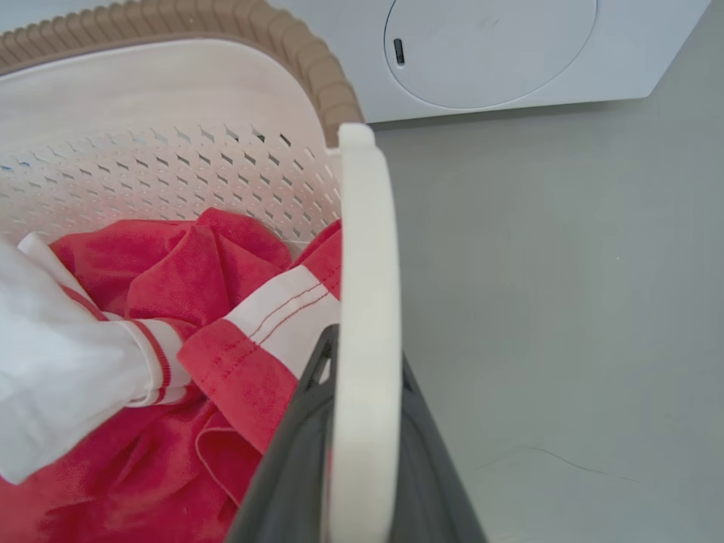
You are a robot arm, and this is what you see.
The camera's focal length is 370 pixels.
### What's the depth to the spot at pixel x=31, y=519?
A) 13.2 centimeters
B) 9.0 centimeters
C) 19.5 centimeters
A

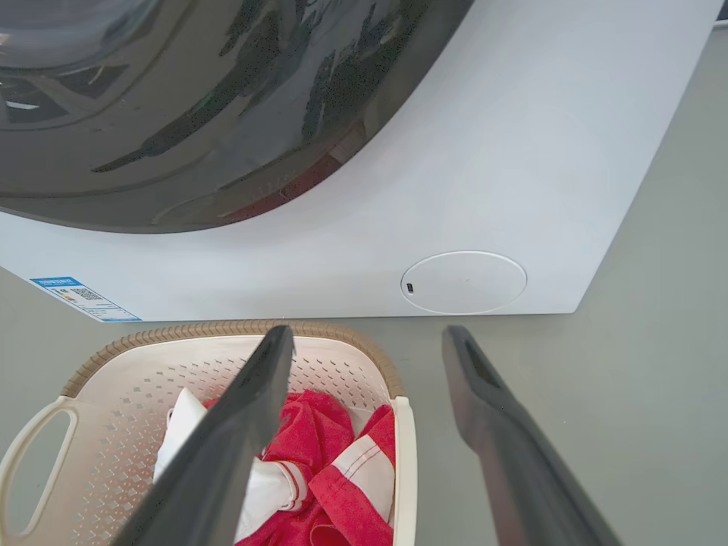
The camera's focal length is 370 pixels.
### What's the depth to the spot at pixel x=166, y=402?
A) 69.0 centimeters
B) 34.5 centimeters
B

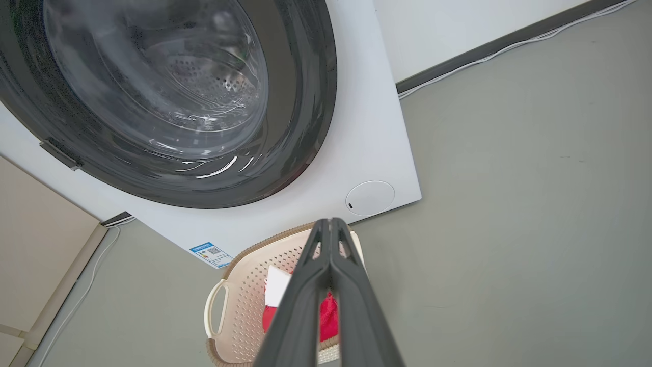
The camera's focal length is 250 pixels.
### What's the depth to the spot at pixel x=287, y=257?
A) 11.9 centimeters
B) 53.4 centimeters
C) 25.2 centimeters
B

